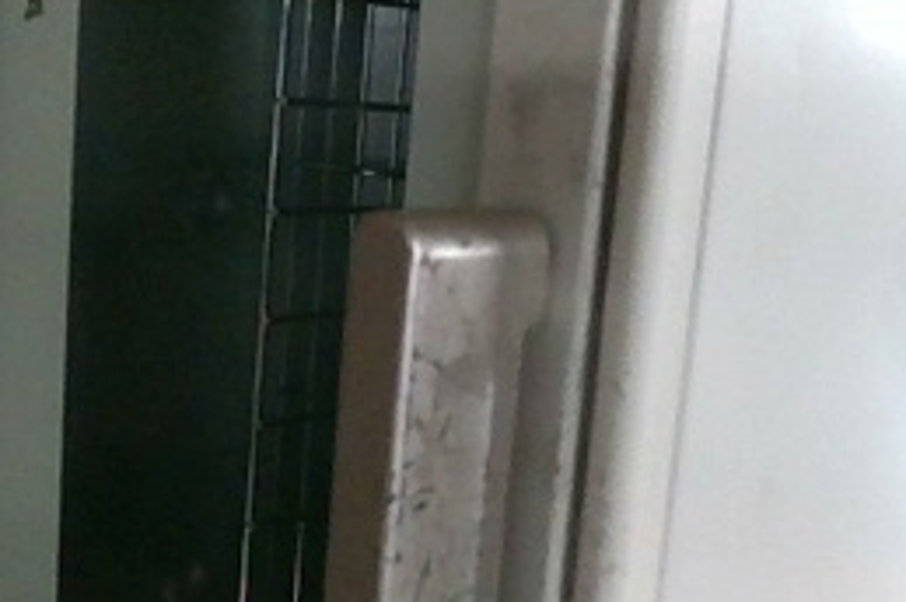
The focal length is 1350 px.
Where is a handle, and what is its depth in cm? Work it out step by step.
Position in the image: (428, 512)
Endpoints: (332, 544), (499, 559)
Size in the image = sqrt((499 - 332)^2 + (559 - 544)^2) = 168 px
Actual size: about 2.4 cm
Depth = focal length * actual size / size in the image = 1350 * 2.4 / 168 = 19.3 cm
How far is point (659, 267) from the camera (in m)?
0.184
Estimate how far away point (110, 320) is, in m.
0.280
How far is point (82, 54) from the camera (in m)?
0.262
